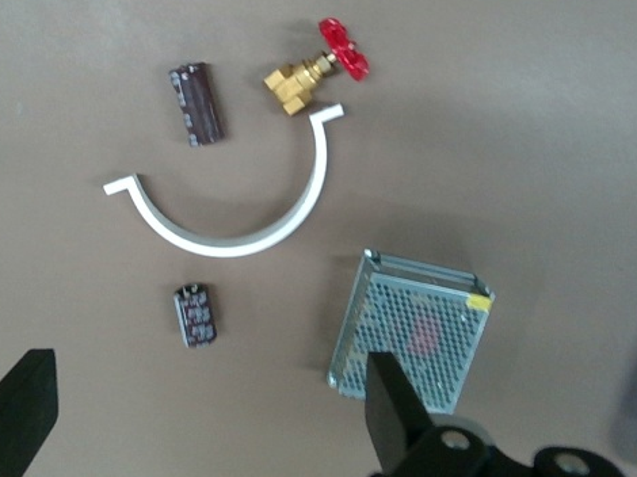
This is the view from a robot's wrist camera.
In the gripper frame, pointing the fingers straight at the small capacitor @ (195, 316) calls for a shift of 3.1 centimetres to the left and 7.6 centimetres down.
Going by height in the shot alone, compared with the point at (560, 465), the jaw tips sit higher.
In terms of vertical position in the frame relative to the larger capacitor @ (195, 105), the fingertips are further down.
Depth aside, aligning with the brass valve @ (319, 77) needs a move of 6.6 centimetres to the right and 11.9 centimetres up.
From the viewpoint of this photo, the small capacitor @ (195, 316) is 44.0 centimetres away.
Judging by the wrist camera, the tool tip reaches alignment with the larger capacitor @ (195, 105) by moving up.
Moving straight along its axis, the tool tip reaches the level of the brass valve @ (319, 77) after 24.2 centimetres.
